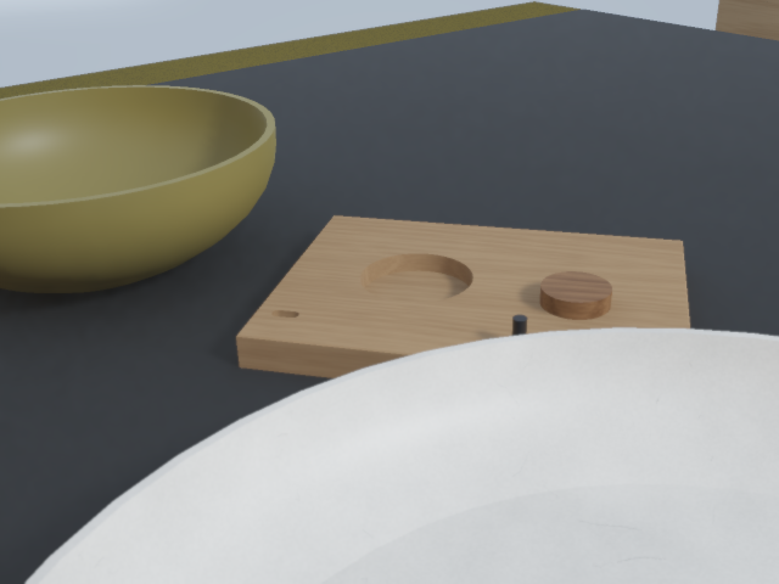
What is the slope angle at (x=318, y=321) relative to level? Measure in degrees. 0
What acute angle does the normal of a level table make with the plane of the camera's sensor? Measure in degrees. 27
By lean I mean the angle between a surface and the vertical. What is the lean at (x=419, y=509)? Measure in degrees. 64
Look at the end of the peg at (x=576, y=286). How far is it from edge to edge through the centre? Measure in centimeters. 2.3
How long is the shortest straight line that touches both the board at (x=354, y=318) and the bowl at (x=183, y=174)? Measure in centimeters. 2.6
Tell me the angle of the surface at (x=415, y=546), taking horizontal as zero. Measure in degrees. 0
